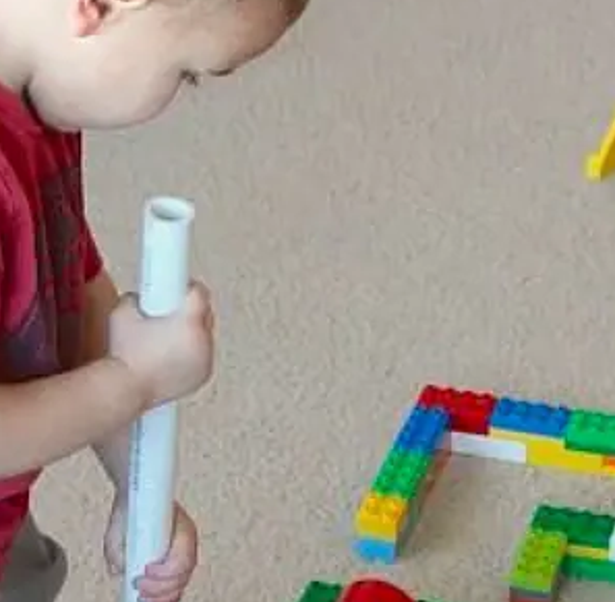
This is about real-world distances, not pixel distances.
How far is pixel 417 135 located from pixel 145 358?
1025 millimetres

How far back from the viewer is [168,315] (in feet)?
3.58

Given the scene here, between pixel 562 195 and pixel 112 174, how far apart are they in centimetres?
39

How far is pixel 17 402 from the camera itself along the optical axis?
1030 mm

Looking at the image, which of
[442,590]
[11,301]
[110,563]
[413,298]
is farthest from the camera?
[413,298]

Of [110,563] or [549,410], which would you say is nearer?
[110,563]

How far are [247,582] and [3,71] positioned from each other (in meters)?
0.63

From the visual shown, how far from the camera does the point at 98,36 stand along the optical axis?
100cm

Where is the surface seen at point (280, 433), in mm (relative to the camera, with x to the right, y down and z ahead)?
(-20, 99, 1699)

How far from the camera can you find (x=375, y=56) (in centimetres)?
220

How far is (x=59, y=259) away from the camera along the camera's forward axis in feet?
3.60

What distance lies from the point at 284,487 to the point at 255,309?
23 cm

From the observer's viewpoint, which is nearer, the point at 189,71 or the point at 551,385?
the point at 189,71

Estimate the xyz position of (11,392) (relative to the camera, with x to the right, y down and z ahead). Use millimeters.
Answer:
(-134, 41, 1033)

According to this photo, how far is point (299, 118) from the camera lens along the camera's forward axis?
210cm

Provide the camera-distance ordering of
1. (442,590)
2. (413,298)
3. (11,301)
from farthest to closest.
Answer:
1. (413,298)
2. (442,590)
3. (11,301)

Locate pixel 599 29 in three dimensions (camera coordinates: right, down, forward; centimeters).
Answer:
(29, -27, 224)

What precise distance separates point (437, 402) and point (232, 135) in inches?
18.5

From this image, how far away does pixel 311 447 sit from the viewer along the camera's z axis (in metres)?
1.69

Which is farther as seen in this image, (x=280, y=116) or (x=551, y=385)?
(x=280, y=116)

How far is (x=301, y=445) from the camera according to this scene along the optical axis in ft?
5.54

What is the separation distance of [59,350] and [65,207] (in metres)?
0.08

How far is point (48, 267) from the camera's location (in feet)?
3.53
